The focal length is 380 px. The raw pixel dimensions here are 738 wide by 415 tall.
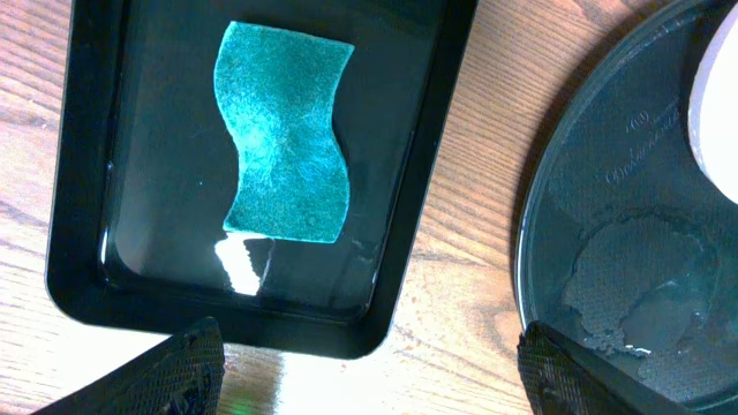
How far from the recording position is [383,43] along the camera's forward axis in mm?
228

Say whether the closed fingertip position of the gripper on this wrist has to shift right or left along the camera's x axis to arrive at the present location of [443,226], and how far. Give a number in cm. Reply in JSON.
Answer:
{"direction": "right", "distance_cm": 5.1}

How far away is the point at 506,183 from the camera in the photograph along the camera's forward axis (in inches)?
10.39

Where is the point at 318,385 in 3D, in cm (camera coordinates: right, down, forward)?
(-3.9, 13.1, 27.5)

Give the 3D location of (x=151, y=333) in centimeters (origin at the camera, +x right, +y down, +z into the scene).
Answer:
(-12.0, 6.9, 20.3)

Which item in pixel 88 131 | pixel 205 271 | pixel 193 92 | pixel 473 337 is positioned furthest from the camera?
pixel 473 337

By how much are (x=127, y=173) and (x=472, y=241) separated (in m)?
0.226

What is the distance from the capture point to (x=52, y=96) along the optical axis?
210 mm

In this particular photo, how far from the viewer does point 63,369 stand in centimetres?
24.3

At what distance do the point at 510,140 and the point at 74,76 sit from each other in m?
0.251

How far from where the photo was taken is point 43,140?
21.4 centimetres

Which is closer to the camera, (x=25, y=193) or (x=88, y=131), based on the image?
(x=88, y=131)

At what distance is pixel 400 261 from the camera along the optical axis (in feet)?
0.759

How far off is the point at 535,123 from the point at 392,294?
0.152 m

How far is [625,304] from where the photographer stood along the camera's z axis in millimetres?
295

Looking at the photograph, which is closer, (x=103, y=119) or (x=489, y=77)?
(x=103, y=119)

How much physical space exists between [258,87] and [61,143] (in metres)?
0.098

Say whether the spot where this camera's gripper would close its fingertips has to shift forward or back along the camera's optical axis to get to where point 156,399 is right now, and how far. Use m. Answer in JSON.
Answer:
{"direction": "back", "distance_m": 0.028}

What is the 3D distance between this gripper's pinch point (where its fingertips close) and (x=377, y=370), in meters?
0.204

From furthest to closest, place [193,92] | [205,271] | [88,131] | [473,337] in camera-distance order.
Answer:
[473,337] → [205,271] → [193,92] → [88,131]

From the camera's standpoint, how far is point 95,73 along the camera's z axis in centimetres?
18.9

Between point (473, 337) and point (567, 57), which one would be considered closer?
point (567, 57)

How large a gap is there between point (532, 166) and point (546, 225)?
4.4cm

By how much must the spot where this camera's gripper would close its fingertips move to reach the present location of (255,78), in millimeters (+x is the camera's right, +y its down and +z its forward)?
(-61, -102, 103)

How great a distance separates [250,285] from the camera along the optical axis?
0.246 metres

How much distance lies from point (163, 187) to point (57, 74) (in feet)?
0.270

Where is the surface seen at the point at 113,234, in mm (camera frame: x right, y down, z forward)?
(-157, 16, 226)
